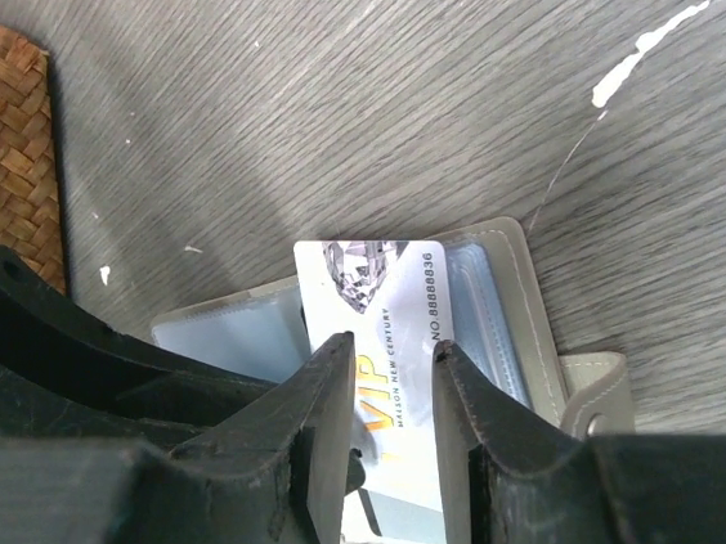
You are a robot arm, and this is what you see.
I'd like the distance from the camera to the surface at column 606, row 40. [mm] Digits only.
124
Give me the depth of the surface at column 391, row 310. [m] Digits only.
0.158
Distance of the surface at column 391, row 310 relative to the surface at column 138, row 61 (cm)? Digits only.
13.7
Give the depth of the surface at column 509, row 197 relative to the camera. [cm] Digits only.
14.6
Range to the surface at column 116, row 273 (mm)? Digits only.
255
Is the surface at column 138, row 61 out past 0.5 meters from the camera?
no
